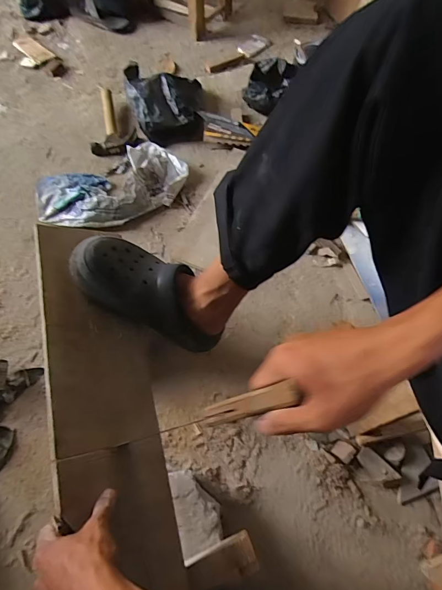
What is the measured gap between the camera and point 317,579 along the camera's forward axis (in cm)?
55.9

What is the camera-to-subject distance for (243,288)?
0.52 metres

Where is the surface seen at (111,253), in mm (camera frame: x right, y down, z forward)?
(-164, -62, 540)

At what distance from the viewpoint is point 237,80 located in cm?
106.9

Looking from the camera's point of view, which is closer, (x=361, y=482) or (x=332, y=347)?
(x=332, y=347)

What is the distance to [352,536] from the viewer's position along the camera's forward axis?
1.934ft

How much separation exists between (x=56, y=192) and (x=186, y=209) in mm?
314

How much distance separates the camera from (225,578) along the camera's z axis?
1.569 ft

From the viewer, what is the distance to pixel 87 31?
1231 mm

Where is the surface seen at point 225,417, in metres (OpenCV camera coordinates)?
(0.004, 0.108, 0.319)

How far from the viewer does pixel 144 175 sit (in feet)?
2.84

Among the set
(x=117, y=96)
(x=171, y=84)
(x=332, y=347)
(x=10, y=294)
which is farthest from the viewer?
(x=117, y=96)

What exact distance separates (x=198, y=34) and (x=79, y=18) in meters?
0.41

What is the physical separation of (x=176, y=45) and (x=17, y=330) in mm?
1021

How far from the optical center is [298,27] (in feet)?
4.09

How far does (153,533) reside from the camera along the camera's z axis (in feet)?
1.60

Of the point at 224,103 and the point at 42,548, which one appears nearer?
the point at 42,548

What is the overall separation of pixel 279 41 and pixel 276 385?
1331 mm

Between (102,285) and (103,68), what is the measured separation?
956mm

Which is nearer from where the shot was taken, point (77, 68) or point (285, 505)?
point (285, 505)

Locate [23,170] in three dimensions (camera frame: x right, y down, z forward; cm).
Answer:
(-50.2, -31.6, 91.5)

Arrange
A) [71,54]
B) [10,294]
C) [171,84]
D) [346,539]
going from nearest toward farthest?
[346,539]
[10,294]
[171,84]
[71,54]

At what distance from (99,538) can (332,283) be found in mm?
625
